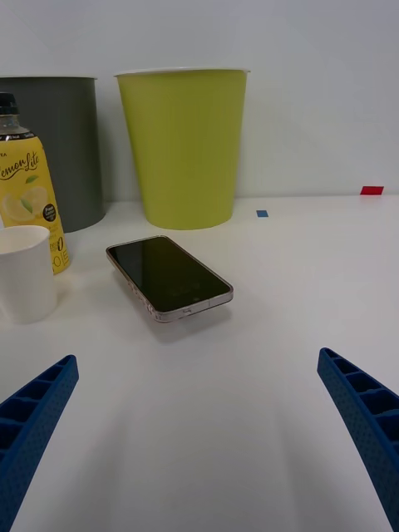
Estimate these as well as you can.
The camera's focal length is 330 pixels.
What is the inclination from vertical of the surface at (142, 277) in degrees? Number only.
88
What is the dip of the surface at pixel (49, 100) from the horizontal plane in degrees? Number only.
79
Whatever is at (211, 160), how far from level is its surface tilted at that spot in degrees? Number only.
83
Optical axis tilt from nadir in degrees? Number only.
62
